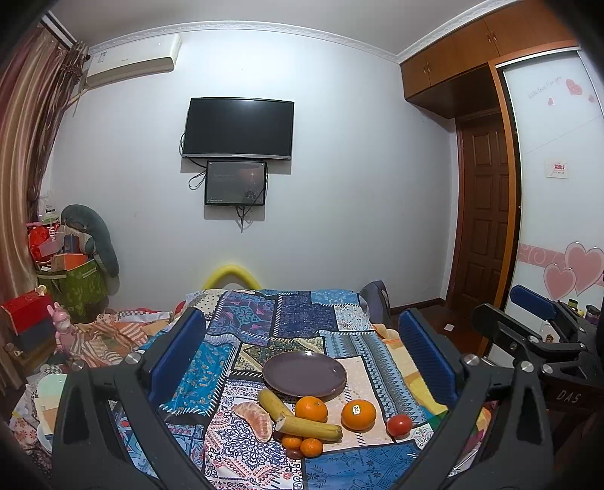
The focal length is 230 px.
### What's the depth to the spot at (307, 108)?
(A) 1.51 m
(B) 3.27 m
A

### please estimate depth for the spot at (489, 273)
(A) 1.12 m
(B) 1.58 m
B

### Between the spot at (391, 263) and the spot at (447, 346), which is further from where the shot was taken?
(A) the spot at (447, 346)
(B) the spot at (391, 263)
B

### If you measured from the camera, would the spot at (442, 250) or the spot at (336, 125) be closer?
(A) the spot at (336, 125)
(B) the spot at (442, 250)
A

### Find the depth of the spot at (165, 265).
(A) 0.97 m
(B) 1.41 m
B

